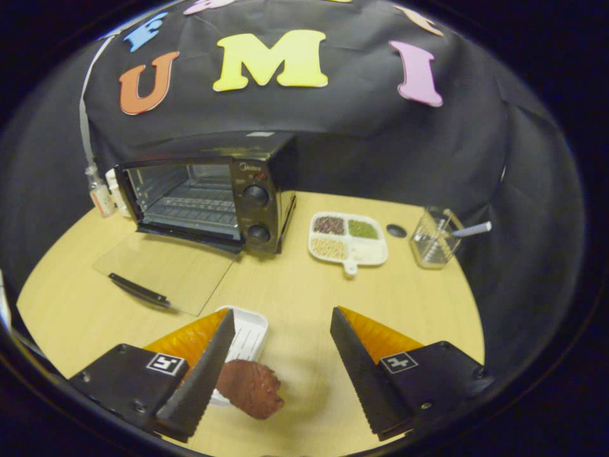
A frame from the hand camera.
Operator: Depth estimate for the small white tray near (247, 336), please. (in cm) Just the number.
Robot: 21.9
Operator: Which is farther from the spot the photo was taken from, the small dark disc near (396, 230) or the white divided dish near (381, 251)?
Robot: small dark disc
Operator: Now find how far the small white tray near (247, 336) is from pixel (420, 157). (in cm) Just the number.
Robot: 72.6
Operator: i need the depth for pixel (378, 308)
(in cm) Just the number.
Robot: 28.7
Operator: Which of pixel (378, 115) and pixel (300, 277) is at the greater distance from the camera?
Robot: pixel (378, 115)
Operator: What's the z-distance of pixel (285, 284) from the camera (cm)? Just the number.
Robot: 31.8
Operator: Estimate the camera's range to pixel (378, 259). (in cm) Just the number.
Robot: 36.0
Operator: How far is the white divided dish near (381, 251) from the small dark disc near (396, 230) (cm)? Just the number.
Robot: 11.9
